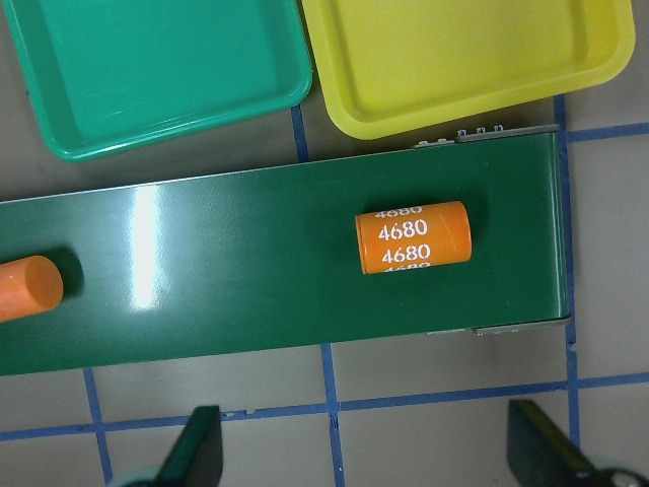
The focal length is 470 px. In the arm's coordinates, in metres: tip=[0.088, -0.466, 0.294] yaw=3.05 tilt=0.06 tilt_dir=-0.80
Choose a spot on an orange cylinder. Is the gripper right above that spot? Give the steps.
Orange cylinder: pixel (416, 237)
Going straight down, the gripper lands at: (355, 294)
Offset right in the picture ≈ 0.046 m
Offset up in the picture ≈ 0.047 m
Picture right, in the arm's axes = (cos(yaw), sin(yaw)) = (cos(3.05), sin(3.05)) = (-0.996, 0.091)
Picture up, in the arm's axes = (-sin(yaw), cos(yaw)) = (-0.091, -0.996)
Move = offset right · picture right + offset up · picture up = 0.046 · (-0.996, 0.091) + 0.047 · (-0.091, -0.996) = (-0.050, -0.043) m
New position = tip + move = (0.088, -0.466) + (-0.050, -0.043) = (0.038, -0.509) m
Length of the move = √((-0.050)² + (-0.043)²) = 0.066 m
Lined up (within 0.02 m)? 0.066 ≥ 0.02, so no
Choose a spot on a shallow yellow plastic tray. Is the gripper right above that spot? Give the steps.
Shallow yellow plastic tray: pixel (404, 65)
Going straight down, the gripper lands at: (355, 294)
Offset right in the picture ≈ 0.048 m
Offset up in the picture ≈ 0.198 m
Picture right, in the arm's axes = (cos(yaw), sin(yaw)) = (cos(3.05), sin(3.05)) = (-0.996, 0.091)
Picture up, in the arm's axes = (-sin(yaw), cos(yaw)) = (-0.091, -0.996)
Move = offset right · picture right + offset up · picture up = 0.048 · (-0.996, 0.091) + 0.198 · (-0.091, -0.996) = (-0.066, -0.193) m
New position = tip + move = (0.088, -0.466) + (-0.066, -0.193) = (0.022, -0.659) m
Length of the move = √((-0.066)² + (-0.193)²) = 0.204 m
Lined up (within 0.02 m)? 0.204 ≥ 0.02, so no
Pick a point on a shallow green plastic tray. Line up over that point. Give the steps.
Shallow green plastic tray: pixel (125, 73)
Going straight down, the gripper lands at: (355, 294)
Offset right in the picture ≈ -0.209 m
Offset up in the picture ≈ 0.201 m
Picture right, in the arm's axes = (cos(yaw), sin(yaw)) = (cos(3.05), sin(3.05)) = (-0.996, 0.091)
Picture up, in the arm's axes = (-sin(yaw), cos(yaw)) = (-0.091, -0.996)
Move = offset right · picture right + offset up · picture up = -0.209 · (-0.996, 0.091) + 0.201 · (-0.091, -0.996) = (0.190, -0.219) m
New position = tip + move = (0.088, -0.466) + (0.190, -0.219) = (0.278, -0.685) m
Length of the move = √(0.190² + (-0.219)²) = 0.290 m
Lined up before the move (within 0.02 m)? 0.290 ≥ 0.02, so no
